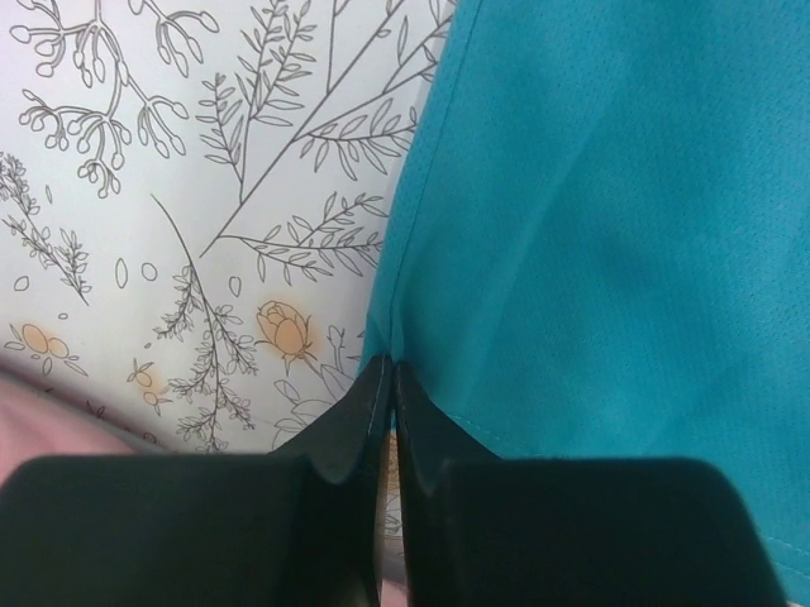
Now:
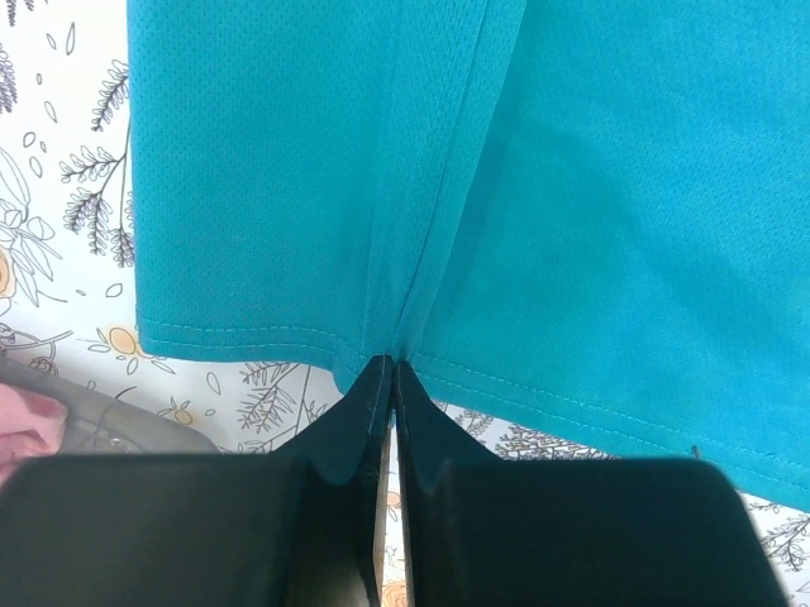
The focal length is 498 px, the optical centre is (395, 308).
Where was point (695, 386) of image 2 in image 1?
out of view
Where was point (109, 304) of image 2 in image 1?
hidden
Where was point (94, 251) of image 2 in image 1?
hidden
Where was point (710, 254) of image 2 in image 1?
out of view
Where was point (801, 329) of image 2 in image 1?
out of view
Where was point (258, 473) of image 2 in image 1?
on the gripper
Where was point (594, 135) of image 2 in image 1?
out of view
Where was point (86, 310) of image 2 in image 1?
hidden
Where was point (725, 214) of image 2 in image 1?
out of view
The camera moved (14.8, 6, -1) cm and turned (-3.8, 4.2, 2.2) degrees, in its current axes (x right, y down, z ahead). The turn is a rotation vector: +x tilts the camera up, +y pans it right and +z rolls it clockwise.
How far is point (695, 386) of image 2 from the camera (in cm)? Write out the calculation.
Same point in image 1: out of view, so can't triangulate
Estimated depth ~ 15.9 cm
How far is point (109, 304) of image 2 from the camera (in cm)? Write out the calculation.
Same point in image 1: hidden, so can't triangulate
Estimated depth ~ 18.5 cm
